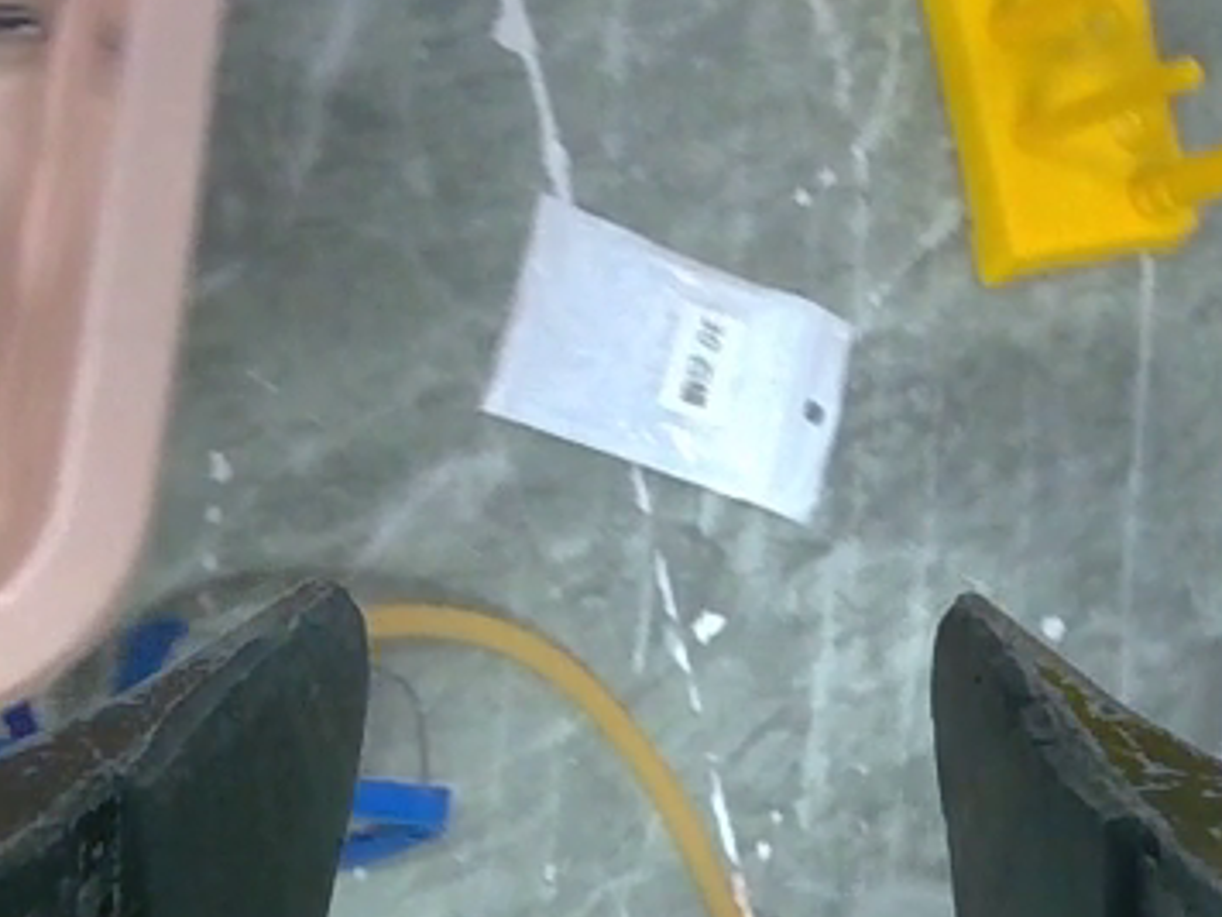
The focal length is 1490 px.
If the yellow rack located at (1089, 187) were pushed sideways toward the image's middle, would it go left or right? Answer: left
Seen by the camera, which item is not farther left, the amber rubber tubing located at (403, 623) or the white packet located at (674, 365)? Answer: the white packet
Suppose the picture is mirrored left-to-right. Is the white packet located at (674, 365) then to the right or left of the amber rubber tubing located at (403, 623)? Answer: left
